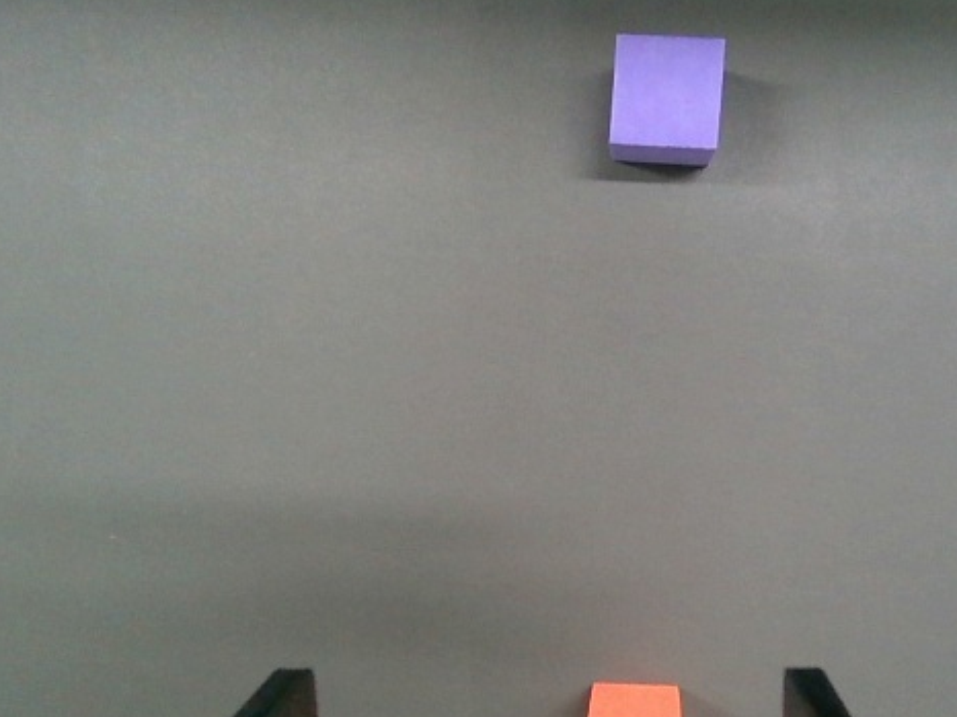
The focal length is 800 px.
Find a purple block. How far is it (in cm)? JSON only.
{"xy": [666, 116], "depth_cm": 45.1}
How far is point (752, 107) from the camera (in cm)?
49.8
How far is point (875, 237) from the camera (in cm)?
50.3
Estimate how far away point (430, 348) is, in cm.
53.4
